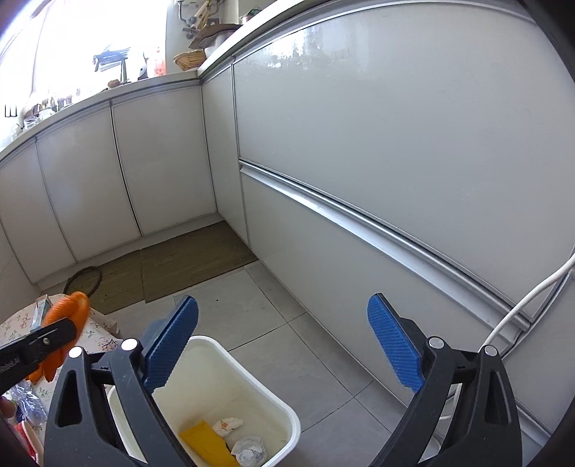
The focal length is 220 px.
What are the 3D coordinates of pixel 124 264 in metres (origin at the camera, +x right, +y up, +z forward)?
(-0.746, -0.122, 0.849)

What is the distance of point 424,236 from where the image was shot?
8.49 inches

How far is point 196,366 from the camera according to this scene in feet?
0.984

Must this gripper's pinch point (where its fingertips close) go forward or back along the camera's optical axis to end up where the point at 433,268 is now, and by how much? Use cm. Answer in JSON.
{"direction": "forward", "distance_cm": 8.5}

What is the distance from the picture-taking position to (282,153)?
413 millimetres

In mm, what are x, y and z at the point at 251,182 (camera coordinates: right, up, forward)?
(-87, 152, 589)

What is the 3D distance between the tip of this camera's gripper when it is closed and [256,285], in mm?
639

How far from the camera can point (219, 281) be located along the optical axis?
0.766 meters

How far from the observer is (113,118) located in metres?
0.584

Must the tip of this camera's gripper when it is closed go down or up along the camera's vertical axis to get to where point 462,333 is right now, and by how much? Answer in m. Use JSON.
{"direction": "down", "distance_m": 0.080}

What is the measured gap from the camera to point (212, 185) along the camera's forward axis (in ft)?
3.225

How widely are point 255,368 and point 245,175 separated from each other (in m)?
0.527

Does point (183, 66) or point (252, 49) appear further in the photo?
point (183, 66)

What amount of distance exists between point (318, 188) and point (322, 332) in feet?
1.359

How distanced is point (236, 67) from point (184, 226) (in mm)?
776

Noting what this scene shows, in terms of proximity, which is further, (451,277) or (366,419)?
(366,419)

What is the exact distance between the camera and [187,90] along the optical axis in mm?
705

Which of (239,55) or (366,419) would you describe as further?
(239,55)

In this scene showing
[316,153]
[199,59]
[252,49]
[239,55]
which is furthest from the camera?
[199,59]

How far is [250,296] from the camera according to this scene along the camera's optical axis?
0.709m

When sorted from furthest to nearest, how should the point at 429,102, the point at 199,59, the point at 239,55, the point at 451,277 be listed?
1. the point at 199,59
2. the point at 239,55
3. the point at 451,277
4. the point at 429,102

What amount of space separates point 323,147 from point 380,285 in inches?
8.82

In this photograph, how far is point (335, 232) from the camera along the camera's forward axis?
355mm

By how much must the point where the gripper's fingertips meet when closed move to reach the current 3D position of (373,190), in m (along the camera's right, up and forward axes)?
(0.114, 0.098, 0.132)

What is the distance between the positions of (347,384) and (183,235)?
0.953 metres

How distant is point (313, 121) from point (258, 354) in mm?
549

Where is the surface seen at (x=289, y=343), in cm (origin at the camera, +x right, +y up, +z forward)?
(1.7, -28.6, 55.6)
